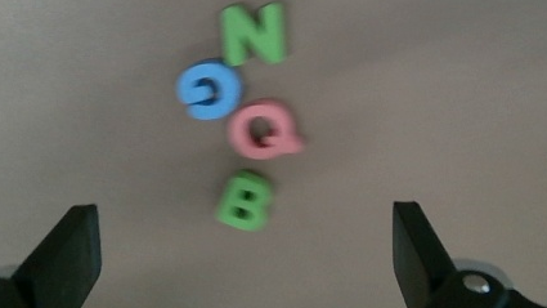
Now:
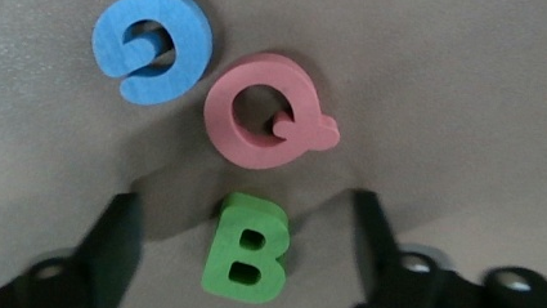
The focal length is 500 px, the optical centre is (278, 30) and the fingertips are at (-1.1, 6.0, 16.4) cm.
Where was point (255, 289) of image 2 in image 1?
[247, 222]
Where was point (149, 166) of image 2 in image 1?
[195, 150]
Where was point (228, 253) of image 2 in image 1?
[233, 201]
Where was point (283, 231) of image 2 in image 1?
[268, 192]
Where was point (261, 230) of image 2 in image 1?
[254, 191]
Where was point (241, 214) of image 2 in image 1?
[242, 182]
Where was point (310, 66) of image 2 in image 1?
[290, 108]
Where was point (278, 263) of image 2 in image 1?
[263, 210]
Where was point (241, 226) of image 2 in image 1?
[241, 188]
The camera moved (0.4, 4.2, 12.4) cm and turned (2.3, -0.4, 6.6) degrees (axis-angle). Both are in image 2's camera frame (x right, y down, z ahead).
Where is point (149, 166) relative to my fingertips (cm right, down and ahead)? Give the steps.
Match in image 1: (195, 150)
Lens distortion: small
Corrected for the turn = (195, 150) rotated by (-2.3, 0.4, -6.6) degrees = (213, 180)
Parallax in x = 213 - 149 = 64 px
Pixels from centre = 213 - 278 = -65 px
Depth = (focal length * move right - pixels from centre * move ahead) / parallax = (500 * 0.4 - (-65) * 12.4) / 64 = (200 - (-806)) / 64 = 1006 / 64 = 15.7 cm
Right of the camera = (x - centre x) * depth / focal length = (149 - 278) * 15.7 / 500 = -4.1 cm
Down from the camera = (y - centre y) * depth / focal length = (166 - 30) * 15.7 / 500 = 4.3 cm
Offset = (right, down, depth) - fingertips = (-4.1, 4.3, 15.7) - (-1.1, 6.0, 16.4) = (-3.0, -1.7, -0.7) cm
Between the fingers? maybe
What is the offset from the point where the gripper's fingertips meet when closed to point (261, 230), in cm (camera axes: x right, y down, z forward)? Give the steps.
Match in image 1: (254, 191)
Lens distortion: small, but the parallax is too slight for a reliable depth
Estimated depth: about 14.7 cm
Right of the camera = (x - centre x) * depth / focal length = (261 - 278) * 14.7 / 500 = -0.5 cm
Down from the camera = (y - centre y) * depth / focal length = (230 - 30) * 14.7 / 500 = 5.9 cm
Offset = (right, down, depth) - fingertips = (-0.5, 5.9, 14.7) - (-1.1, 6.0, 16.4) = (0.6, -0.1, -1.7) cm
Between the fingers? yes
